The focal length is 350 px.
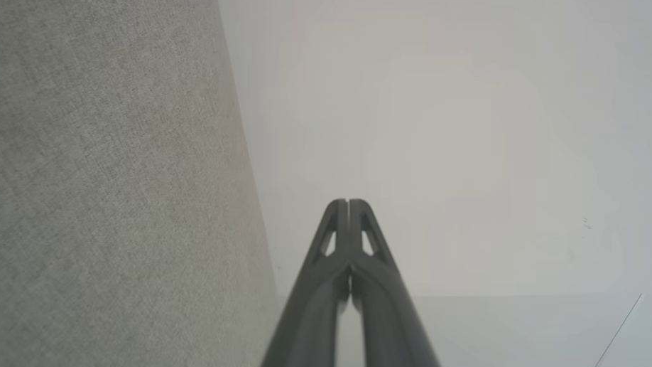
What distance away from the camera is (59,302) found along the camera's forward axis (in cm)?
16.1

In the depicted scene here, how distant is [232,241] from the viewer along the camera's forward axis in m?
0.36

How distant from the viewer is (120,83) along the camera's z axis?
0.633 feet

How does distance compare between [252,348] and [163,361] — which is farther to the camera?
[252,348]

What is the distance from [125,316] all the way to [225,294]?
141 mm

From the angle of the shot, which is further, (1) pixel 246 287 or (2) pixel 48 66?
(1) pixel 246 287

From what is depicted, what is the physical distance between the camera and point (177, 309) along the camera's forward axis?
254 millimetres

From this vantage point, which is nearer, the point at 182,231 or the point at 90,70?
the point at 90,70

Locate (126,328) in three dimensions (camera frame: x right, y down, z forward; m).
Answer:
(-0.110, 0.079, 0.203)

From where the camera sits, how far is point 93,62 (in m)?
0.17

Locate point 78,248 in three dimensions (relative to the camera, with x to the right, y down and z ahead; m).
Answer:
(-0.115, 0.030, 0.170)

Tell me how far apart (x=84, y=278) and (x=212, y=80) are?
0.20m

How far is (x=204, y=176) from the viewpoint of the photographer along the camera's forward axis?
293mm

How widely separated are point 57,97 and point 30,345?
0.10 m

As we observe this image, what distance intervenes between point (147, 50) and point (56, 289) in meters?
0.14

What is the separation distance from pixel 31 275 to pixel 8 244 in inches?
0.67

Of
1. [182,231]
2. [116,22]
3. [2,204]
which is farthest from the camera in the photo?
[182,231]

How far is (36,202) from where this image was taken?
0.487ft

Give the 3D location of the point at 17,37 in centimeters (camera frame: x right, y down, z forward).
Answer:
(-12.3, -5.8, 13.6)

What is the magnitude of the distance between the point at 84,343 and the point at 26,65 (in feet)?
0.42

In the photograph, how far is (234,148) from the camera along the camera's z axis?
37.2 cm

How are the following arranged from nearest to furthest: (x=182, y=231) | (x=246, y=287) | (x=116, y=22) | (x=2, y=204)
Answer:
(x=2, y=204), (x=116, y=22), (x=182, y=231), (x=246, y=287)

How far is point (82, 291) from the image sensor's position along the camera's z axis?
0.567ft
